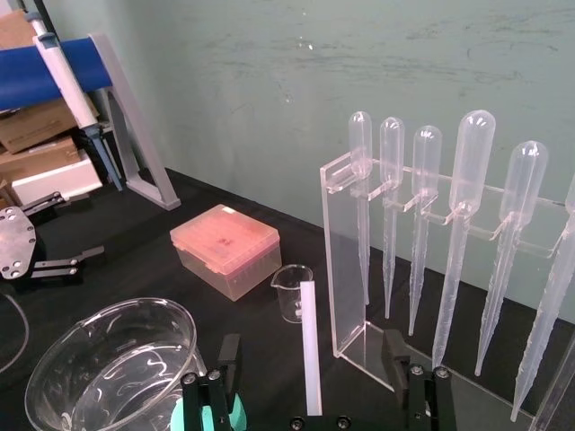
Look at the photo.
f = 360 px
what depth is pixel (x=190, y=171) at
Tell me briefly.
1316 mm from the camera.
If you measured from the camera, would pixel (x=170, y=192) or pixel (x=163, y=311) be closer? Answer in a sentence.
Pixel (x=163, y=311) is closer.
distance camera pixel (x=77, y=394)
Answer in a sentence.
Pixel (x=77, y=394) sits about 224 mm away.
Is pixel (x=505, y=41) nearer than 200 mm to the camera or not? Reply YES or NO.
NO
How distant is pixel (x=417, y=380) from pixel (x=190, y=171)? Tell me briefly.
Around 1268 mm.
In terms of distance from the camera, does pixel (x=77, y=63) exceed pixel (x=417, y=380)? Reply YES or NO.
YES
